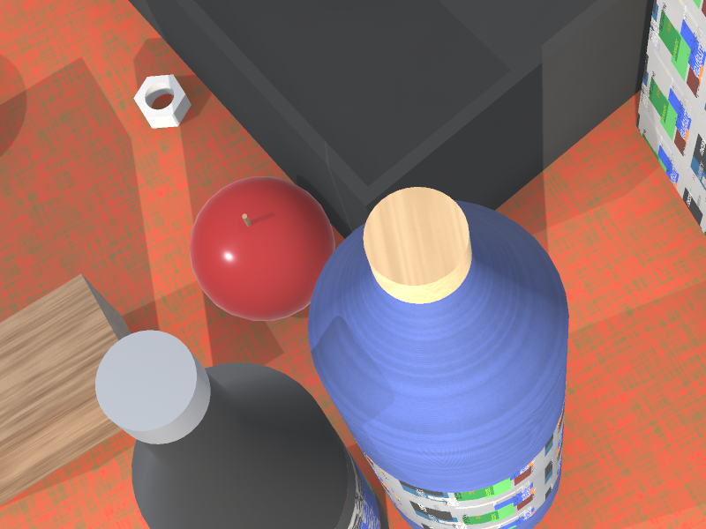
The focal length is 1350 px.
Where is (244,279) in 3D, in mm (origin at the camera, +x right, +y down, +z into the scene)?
(-53, 7, 657)

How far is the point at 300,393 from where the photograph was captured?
0.49 meters

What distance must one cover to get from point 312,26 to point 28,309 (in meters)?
0.23

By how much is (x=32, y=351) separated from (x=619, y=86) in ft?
1.07

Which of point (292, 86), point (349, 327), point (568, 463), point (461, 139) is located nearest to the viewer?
point (349, 327)

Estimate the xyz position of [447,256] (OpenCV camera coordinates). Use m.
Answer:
(0.027, -0.002, 0.378)

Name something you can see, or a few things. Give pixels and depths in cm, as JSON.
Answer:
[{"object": "nut", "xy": [156, 90], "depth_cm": 76.0}]

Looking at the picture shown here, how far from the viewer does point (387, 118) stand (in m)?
0.74

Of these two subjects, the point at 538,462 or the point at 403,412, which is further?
the point at 538,462

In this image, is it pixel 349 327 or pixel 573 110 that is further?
pixel 573 110

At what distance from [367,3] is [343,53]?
0.112 feet

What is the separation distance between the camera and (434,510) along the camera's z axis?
0.56 metres

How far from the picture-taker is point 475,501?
0.53 m

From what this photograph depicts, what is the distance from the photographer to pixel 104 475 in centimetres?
69.4

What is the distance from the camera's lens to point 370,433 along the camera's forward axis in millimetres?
448

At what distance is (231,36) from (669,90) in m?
0.26

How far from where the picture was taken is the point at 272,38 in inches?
30.16

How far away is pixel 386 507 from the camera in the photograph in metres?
0.67
